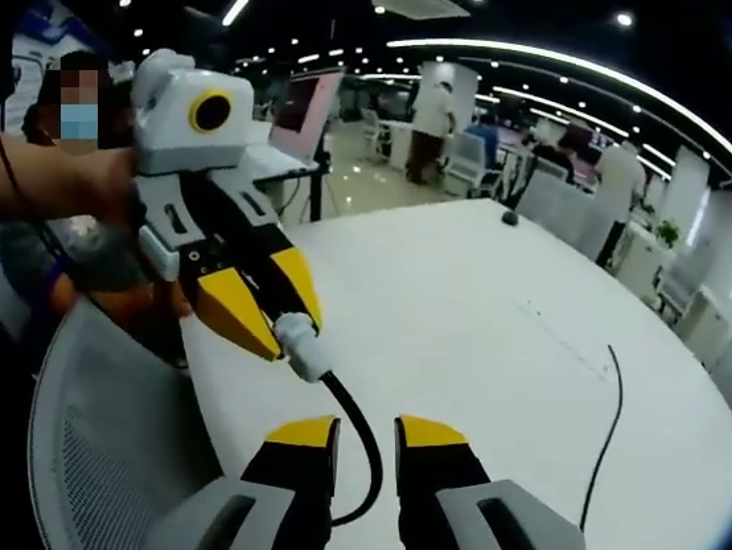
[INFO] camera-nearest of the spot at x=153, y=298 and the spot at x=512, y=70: spot at x=153, y=298
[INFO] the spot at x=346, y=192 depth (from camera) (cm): 299
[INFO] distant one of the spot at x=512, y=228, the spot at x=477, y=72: spot at x=477, y=72
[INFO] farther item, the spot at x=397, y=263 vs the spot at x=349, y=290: spot at x=397, y=263
